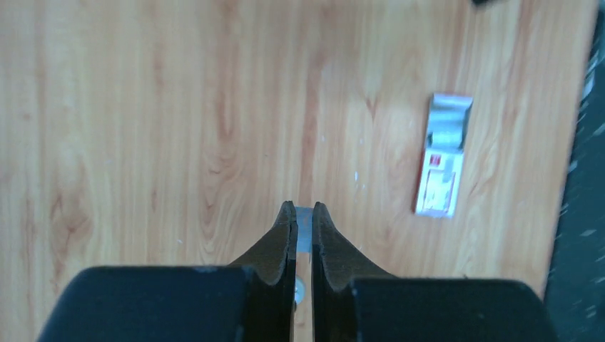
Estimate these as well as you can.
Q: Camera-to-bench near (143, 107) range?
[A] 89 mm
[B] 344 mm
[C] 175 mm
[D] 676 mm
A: [B]
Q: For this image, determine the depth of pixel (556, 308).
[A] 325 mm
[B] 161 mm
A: [A]
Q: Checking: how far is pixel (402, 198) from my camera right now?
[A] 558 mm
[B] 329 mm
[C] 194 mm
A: [B]
